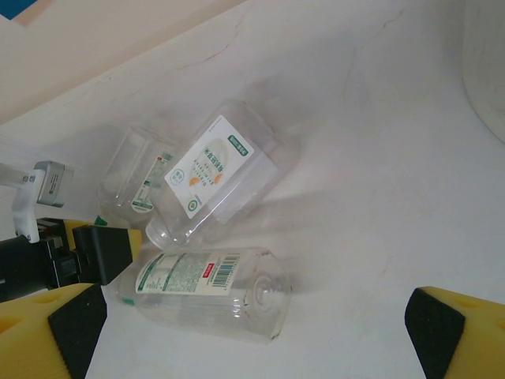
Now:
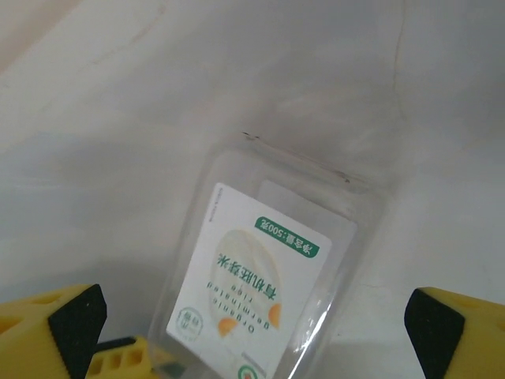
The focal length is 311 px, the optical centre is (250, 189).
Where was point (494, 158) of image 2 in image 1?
[382, 129]
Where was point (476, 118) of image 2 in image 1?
[377, 110]
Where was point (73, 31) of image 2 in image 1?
[167, 51]
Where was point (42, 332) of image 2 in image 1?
on the gripper
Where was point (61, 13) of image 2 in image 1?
[162, 41]
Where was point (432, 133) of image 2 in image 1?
[356, 117]
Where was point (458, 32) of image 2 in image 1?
[374, 72]
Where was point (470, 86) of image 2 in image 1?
[376, 96]
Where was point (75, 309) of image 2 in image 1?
on the gripper
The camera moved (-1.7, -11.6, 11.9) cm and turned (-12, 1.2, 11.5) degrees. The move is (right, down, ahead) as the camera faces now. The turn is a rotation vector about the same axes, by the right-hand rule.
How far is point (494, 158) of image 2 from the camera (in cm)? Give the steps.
Same point in image 1: (382, 129)
Lens distortion: small
With the camera's turn undone = (382, 129) rotated by (12, -1.2, -11.5) degrees = (362, 32)
Disparity in x = 362 - 494 = -132 px
Pixels from centre = 362 - 250 = 112 px
Depth = (focal length * move right - pixels from centre * move ahead) / disparity = (311 * (-1.7) - 112 * 11.9) / (-132) = (-528.7 - 1332.8) / (-132) = -1861.5 / (-132) = 14.1 cm
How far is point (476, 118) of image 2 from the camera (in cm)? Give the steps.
Same point in image 1: (377, 110)
Lens distortion: small
With the camera's turn undone = (377, 110) rotated by (12, -1.2, -11.5) degrees = (354, 11)
Disparity in x = 354 - 476 = -122 px
Pixels from centre = 354 - 250 = 104 px
Depth = (focal length * move right - pixels from centre * move ahead) / disparity = (311 * (-1.7) - 104 * 11.9) / (-122) = (-528.7 - 1237.6) / (-122) = -1766.3 / (-122) = 14.5 cm
